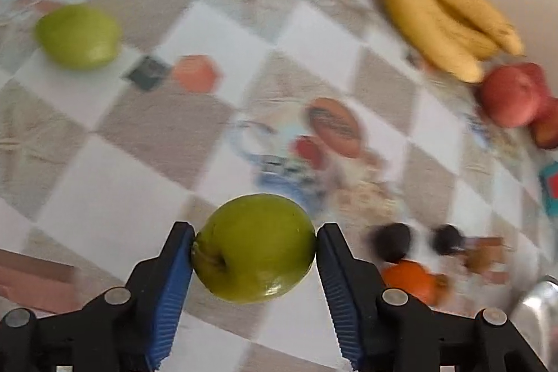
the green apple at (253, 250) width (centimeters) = 4.1
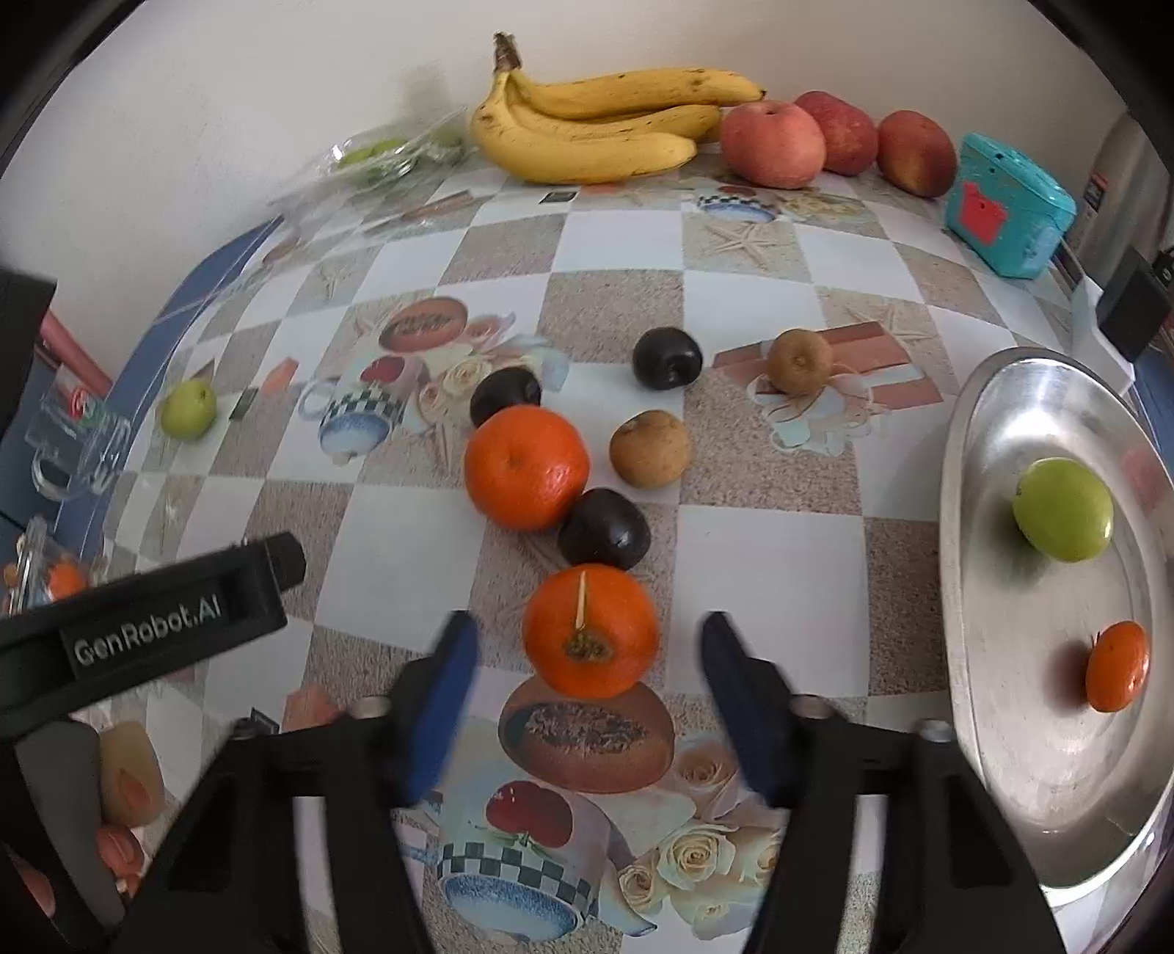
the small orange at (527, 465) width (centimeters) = 3.8
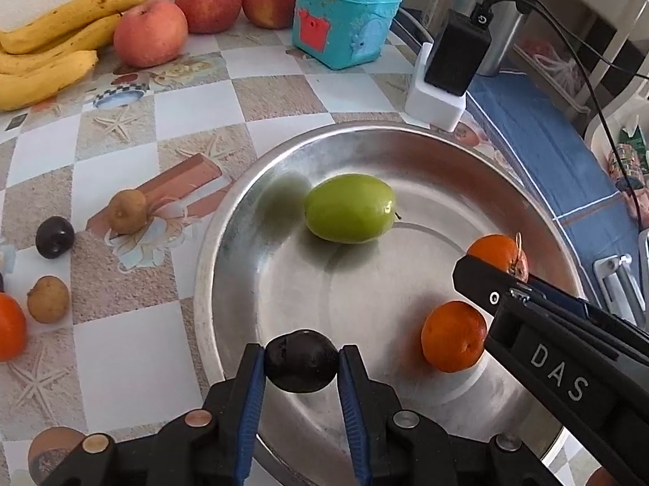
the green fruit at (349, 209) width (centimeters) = 4.9
